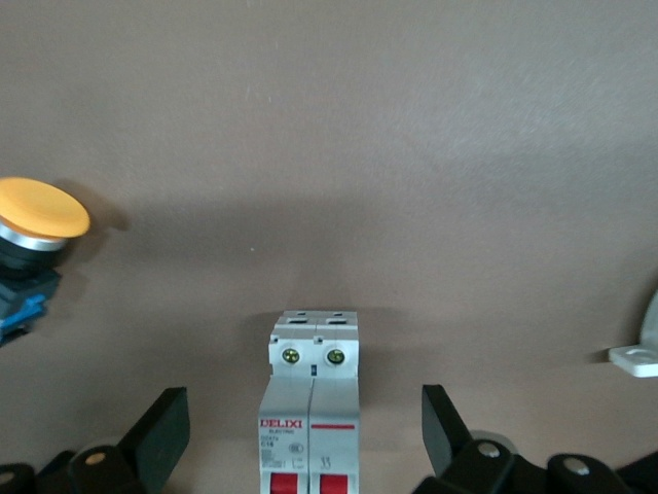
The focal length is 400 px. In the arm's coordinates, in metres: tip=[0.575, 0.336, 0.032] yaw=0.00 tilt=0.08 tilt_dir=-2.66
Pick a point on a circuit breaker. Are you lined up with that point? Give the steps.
Circuit breaker: pixel (314, 407)
Going straight down, the gripper lands at: (305, 393)
Gap right in the image ≈ 0.006 m
Gap up in the image ≈ 0.006 m (measured in the arm's xy plane; from this camera angle, the point appears below the landing spot)
Image right, in the arm's axes = (cos(yaw), sin(yaw)) = (cos(0.00), sin(0.00)) = (1.000, 0.000)
Image up, in the arm's axes = (-sin(yaw), cos(yaw)) = (0.000, 1.000)
Move = gap right · image right + gap up · image up = 0.006 · (1.000, 0.000) + 0.006 · (0.000, 1.000) = (0.006, 0.006) m
Target = tip + move = (0.575, 0.336) + (0.006, 0.006) = (0.581, 0.342) m
Length of the move = √(0.006² + 0.006²) = 0.008 m
Lined up (within 0.02 m)? 0.008 < 0.02, so yes
